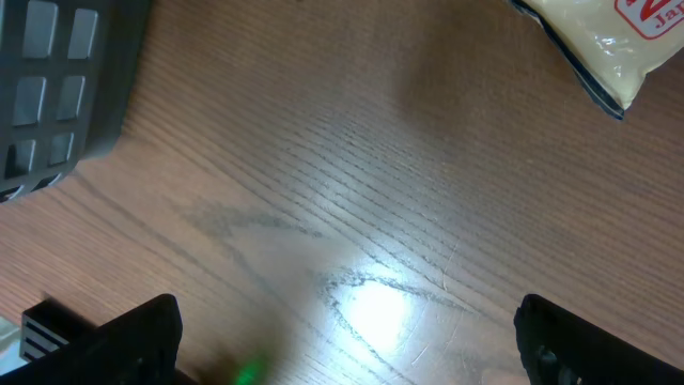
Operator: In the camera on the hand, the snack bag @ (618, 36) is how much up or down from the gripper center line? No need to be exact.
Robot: 7 cm up.
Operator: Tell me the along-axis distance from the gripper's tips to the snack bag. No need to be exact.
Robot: 7 cm.
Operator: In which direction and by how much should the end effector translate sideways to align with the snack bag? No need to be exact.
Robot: 10 cm right.
